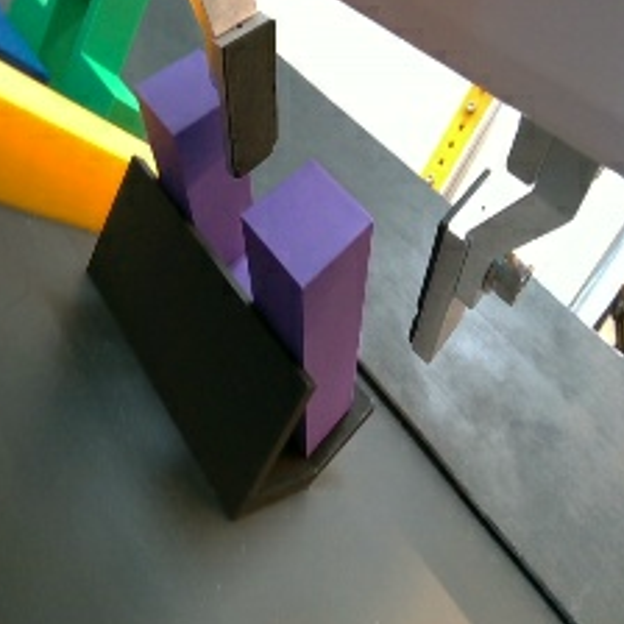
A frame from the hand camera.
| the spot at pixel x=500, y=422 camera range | 14.4 inches |
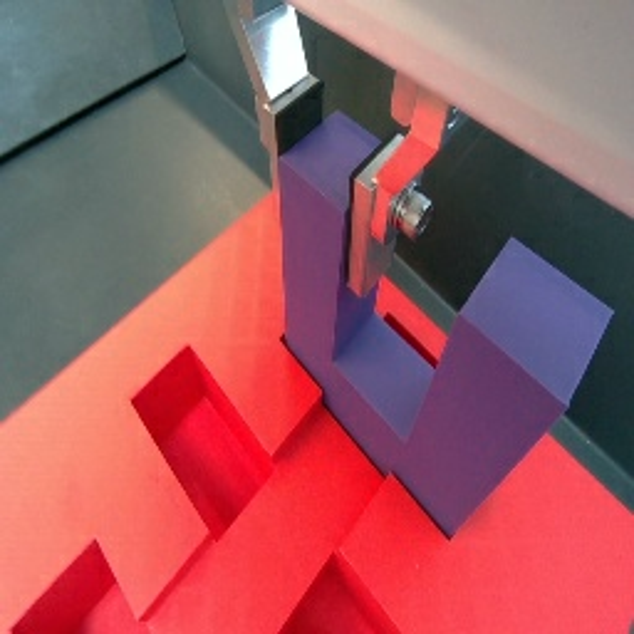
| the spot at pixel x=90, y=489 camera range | 6.4 inches |
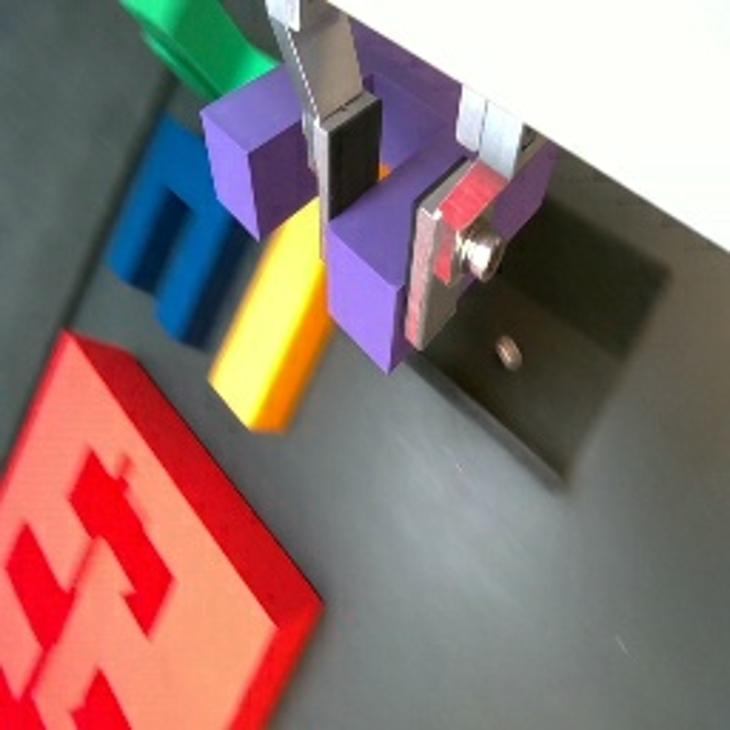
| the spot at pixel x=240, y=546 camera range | 10.3 inches |
